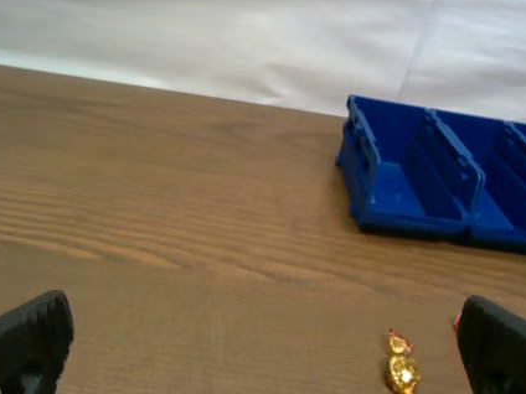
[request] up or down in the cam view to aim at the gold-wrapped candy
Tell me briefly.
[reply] Go down to aim at the gold-wrapped candy.
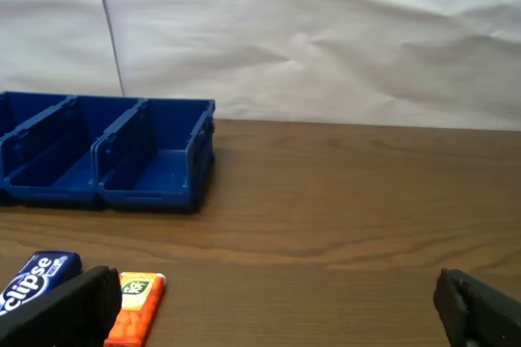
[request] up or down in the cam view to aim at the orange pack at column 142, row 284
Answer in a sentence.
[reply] Go down to aim at the orange pack at column 142, row 284.
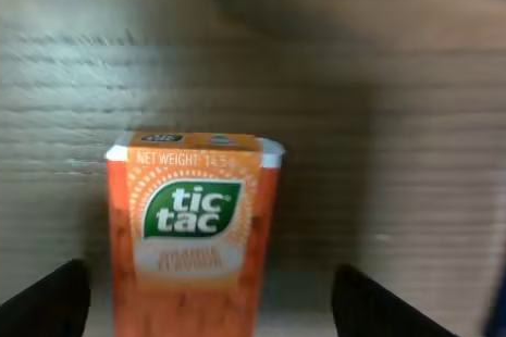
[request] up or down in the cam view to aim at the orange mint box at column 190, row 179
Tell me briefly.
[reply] Go up to aim at the orange mint box.
